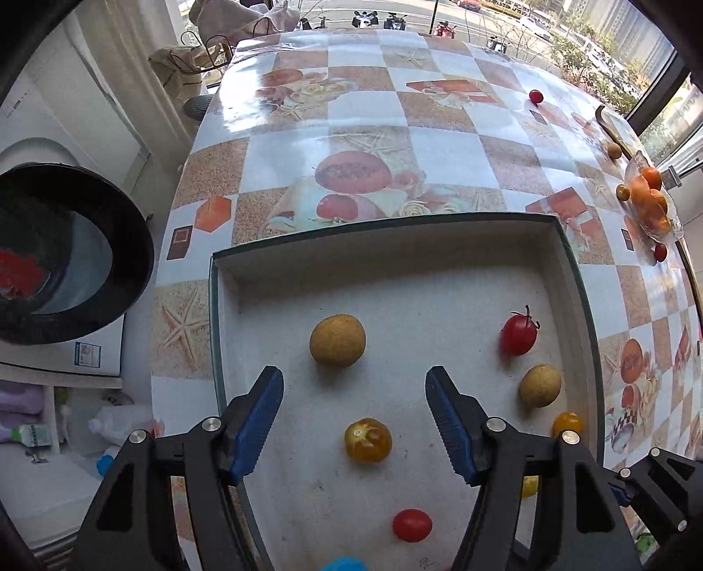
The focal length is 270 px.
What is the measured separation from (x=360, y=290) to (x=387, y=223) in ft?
0.136

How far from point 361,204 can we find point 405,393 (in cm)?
12.1

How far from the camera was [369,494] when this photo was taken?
0.123 m

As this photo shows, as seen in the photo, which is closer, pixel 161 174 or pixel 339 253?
pixel 339 253

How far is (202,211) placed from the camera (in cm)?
17.0

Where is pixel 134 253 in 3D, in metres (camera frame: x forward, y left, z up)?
(0.360, 0.391, 0.083)

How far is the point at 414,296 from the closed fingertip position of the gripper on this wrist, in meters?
0.056

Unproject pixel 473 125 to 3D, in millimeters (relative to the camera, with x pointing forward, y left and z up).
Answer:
(199, -113, 165)

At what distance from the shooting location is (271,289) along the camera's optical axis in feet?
0.502

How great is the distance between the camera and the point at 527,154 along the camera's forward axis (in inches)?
7.63

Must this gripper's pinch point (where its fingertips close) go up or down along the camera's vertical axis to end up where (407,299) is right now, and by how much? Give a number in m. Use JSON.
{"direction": "up", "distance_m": 0.035}

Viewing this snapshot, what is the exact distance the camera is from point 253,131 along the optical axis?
0.190 meters

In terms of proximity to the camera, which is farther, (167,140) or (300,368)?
(167,140)

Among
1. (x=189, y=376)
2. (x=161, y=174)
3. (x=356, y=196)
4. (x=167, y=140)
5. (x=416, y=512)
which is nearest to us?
(x=416, y=512)

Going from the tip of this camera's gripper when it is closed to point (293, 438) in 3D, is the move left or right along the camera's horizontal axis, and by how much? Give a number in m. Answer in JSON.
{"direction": "left", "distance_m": 0.033}

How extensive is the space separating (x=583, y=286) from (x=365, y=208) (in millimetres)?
152

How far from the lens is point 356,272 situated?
15.6 cm

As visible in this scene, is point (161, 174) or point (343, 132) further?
point (161, 174)

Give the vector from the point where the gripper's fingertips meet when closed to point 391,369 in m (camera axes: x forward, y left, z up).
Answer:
(0.012, -0.020, -0.003)

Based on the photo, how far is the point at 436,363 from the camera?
144mm

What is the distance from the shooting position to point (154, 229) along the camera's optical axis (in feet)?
2.595

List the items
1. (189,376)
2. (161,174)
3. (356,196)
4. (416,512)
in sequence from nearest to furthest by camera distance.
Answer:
(416,512), (189,376), (356,196), (161,174)

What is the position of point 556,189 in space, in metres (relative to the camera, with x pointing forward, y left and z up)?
(0.185, -0.188, 0.103)

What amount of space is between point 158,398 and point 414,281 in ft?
0.599

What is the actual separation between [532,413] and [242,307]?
0.193m

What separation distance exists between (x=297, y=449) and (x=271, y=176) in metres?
0.181

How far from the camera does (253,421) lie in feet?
0.264
